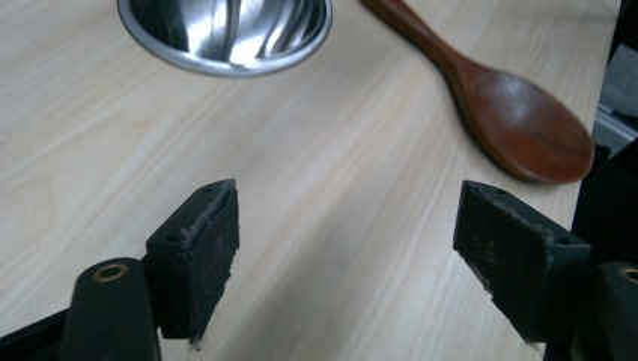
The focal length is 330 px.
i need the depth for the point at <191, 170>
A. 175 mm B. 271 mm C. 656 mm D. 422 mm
A. 175 mm
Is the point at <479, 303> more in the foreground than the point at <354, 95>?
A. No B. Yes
B. Yes
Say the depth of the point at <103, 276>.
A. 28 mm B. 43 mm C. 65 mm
C. 65 mm
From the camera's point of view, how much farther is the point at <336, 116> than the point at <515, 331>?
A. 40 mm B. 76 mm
A. 40 mm
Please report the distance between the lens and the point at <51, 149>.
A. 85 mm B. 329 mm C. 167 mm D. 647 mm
C. 167 mm
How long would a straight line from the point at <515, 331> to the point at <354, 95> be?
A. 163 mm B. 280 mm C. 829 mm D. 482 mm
A. 163 mm
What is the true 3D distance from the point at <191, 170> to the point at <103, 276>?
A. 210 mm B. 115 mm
B. 115 mm
